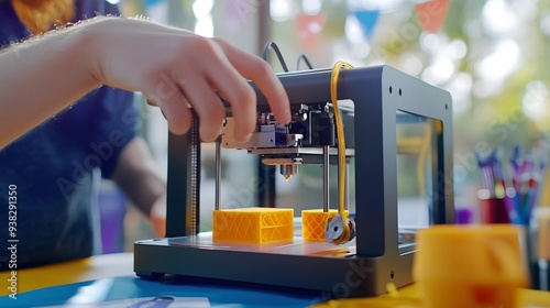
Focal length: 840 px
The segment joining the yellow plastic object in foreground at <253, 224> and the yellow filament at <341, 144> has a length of 10.4 centimetres.
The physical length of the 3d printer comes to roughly 26.5 centimetres.
